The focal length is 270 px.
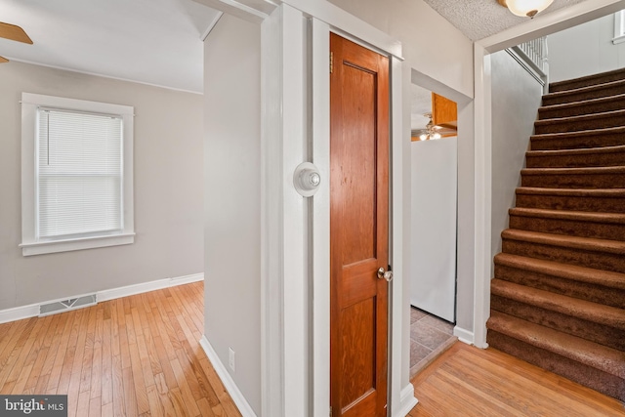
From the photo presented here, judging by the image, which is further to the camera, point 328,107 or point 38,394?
point 38,394

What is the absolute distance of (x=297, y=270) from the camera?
1168 mm

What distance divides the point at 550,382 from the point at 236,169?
2613 millimetres

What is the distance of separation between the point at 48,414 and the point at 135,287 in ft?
6.18

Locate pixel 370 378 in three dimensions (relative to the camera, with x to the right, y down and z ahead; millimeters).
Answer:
(316, 925, 1488)

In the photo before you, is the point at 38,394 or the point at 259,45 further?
the point at 38,394

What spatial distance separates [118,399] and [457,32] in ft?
11.5

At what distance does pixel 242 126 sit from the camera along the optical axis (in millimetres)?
1596

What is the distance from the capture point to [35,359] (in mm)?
2168

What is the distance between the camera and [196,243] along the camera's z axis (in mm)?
3930

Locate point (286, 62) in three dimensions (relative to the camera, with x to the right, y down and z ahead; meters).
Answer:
(-0.10, -0.59, 1.10)

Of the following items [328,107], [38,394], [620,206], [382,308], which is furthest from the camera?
[620,206]

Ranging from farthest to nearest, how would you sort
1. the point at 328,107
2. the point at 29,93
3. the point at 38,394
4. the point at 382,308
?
1. the point at 29,93
2. the point at 38,394
3. the point at 382,308
4. the point at 328,107

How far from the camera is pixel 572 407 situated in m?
1.71

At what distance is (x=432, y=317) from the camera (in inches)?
115

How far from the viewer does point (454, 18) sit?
1.93 metres

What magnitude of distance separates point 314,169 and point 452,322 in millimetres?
2541

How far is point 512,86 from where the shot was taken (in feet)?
9.29

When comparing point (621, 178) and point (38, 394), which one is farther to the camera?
point (621, 178)

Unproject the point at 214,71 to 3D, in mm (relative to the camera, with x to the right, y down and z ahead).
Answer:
(-725, -1010, 2020)

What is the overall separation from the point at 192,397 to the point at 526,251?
301cm

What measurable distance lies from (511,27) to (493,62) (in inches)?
17.1

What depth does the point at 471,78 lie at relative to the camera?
2.26 meters
